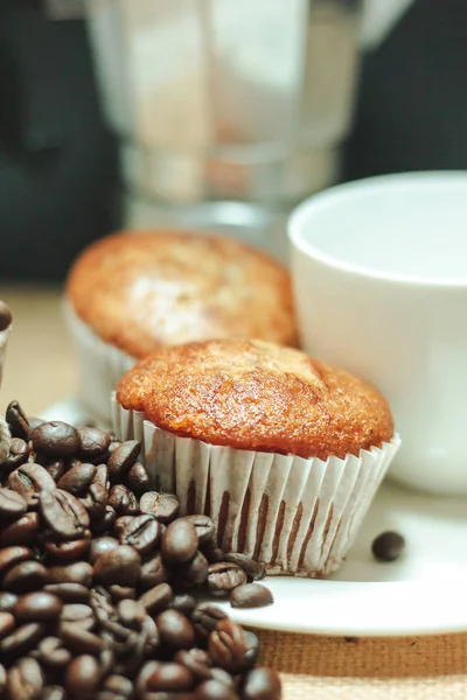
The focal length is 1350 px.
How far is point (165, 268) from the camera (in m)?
0.395
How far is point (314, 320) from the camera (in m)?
0.355
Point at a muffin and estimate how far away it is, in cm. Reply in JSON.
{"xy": [260, 446], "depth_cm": 29.8}
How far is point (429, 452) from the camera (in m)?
0.343
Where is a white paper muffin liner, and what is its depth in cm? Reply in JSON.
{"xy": [264, 495], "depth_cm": 30.4}
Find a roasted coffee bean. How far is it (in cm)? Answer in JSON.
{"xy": [229, 646], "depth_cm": 27.6}
